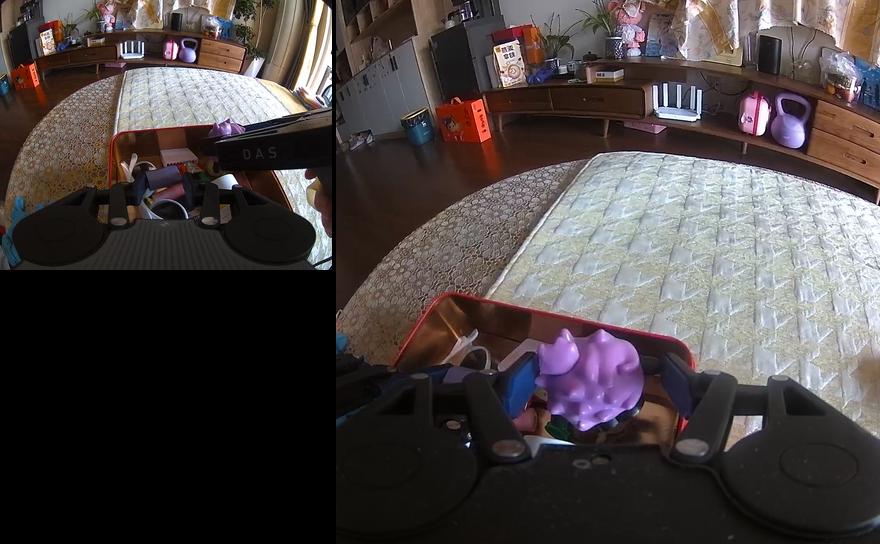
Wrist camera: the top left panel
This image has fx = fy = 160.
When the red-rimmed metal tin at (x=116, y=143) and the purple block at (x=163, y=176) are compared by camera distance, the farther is the red-rimmed metal tin.
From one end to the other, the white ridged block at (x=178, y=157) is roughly 1.7 inches.
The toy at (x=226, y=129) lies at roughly 5.7 inches from the camera.
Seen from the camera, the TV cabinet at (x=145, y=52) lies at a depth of 62.9 inches.
